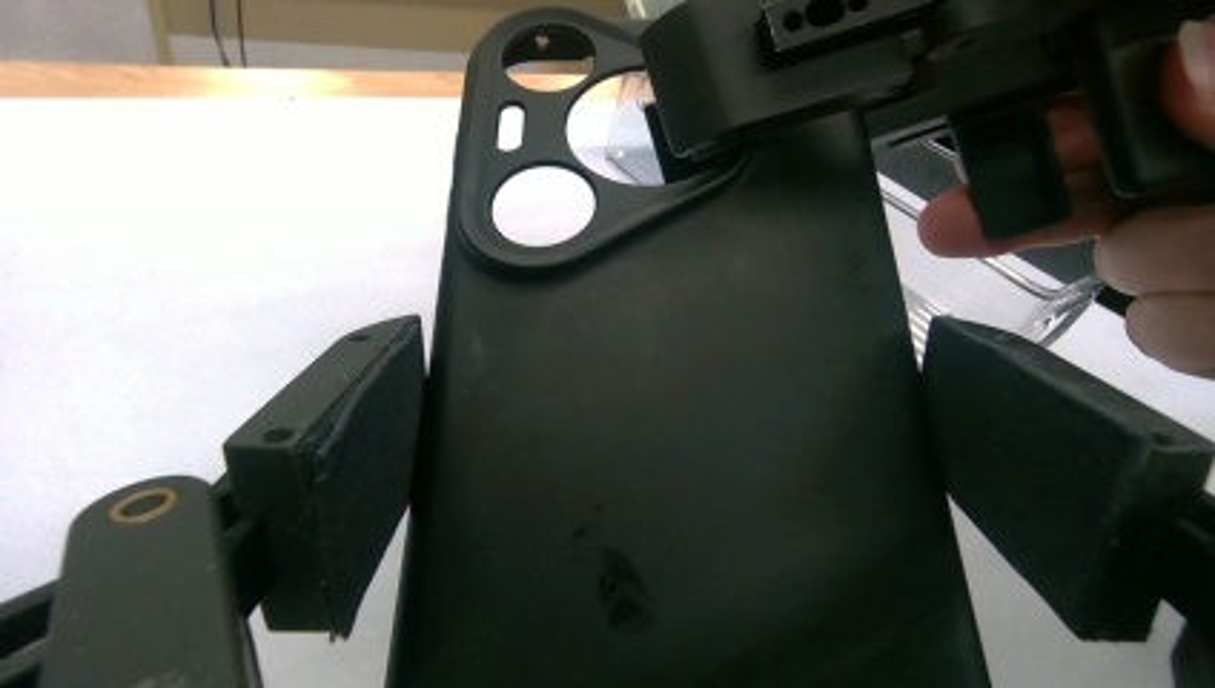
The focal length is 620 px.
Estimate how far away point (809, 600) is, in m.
0.079
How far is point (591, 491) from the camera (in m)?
0.084
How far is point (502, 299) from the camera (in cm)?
9.3
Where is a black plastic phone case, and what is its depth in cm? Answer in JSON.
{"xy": [680, 531], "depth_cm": 8.2}
